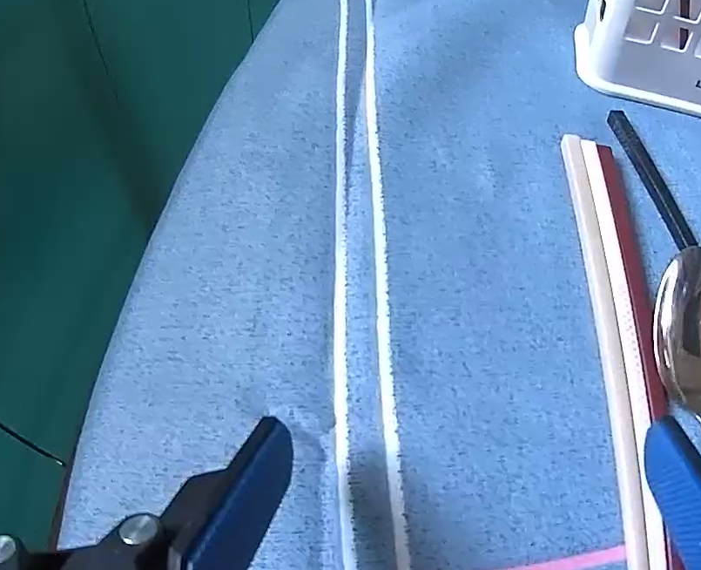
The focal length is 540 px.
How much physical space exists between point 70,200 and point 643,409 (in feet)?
1.910

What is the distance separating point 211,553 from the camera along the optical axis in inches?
3.03

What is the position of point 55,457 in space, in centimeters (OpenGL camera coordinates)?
(-36.9, -20.2, -55.8)

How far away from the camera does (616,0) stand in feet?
0.617

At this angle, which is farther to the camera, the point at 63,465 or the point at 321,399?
the point at 63,465

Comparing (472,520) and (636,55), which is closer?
(472,520)

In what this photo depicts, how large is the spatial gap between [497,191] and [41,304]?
1.697ft

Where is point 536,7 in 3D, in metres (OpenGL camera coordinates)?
(0.099, 0.159, -0.262)

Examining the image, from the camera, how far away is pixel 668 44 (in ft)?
0.635

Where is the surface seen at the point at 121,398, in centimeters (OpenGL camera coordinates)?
(-7.3, -3.5, -15.5)

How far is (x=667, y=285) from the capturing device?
0.475 feet

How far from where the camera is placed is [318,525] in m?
0.131

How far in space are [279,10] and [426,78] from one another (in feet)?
0.359

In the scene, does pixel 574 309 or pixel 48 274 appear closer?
pixel 574 309

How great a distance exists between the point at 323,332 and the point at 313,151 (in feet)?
0.262

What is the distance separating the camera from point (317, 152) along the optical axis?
8.12 inches

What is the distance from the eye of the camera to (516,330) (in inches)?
6.27

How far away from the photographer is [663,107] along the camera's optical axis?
21.9cm

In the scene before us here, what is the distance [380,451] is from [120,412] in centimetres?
8.0

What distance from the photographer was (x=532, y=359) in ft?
0.504

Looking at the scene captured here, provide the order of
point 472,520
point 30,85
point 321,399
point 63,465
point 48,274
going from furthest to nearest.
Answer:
point 63,465
point 48,274
point 30,85
point 321,399
point 472,520

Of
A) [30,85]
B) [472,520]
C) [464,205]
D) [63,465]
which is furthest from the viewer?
[63,465]

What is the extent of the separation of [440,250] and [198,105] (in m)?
0.706
